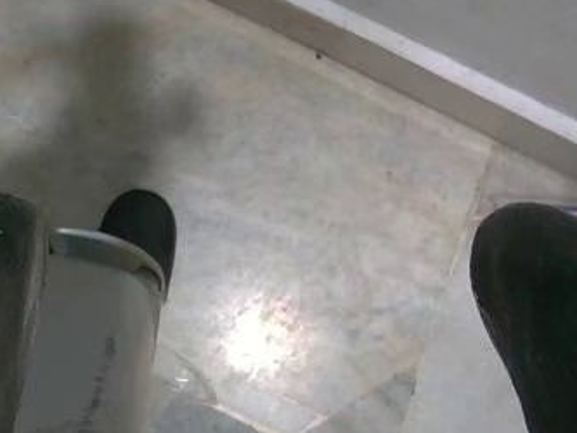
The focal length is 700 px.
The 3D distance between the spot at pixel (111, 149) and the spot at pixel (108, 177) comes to 26 mm.
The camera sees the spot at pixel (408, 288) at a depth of 661 mm.
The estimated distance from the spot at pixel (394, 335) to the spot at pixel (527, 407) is 575 mm.
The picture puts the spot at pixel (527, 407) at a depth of 94 mm.
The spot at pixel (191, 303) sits 635 mm from the camera.
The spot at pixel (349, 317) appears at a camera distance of 654 mm.
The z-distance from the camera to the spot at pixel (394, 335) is 659 mm.
